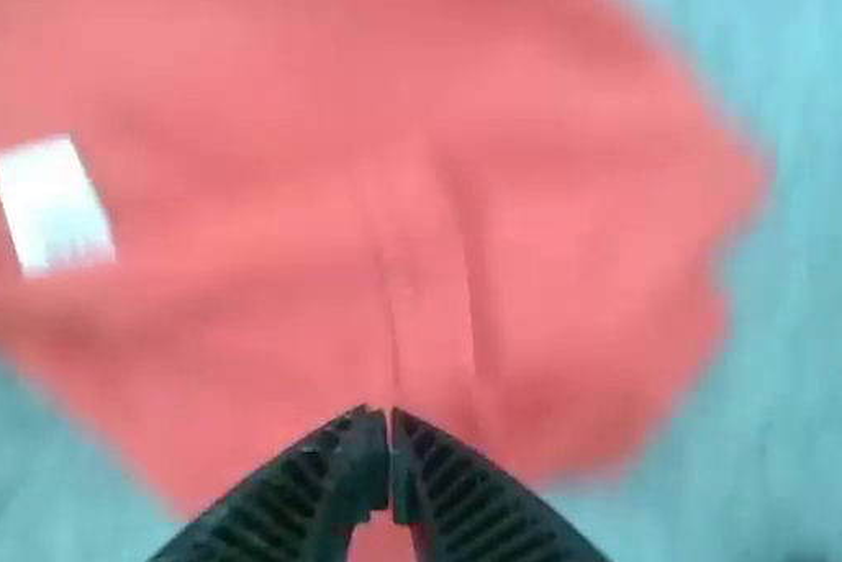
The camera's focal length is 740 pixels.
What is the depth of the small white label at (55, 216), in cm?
15.0
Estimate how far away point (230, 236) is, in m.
0.165
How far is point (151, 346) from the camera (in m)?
0.172
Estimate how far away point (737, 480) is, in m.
0.209
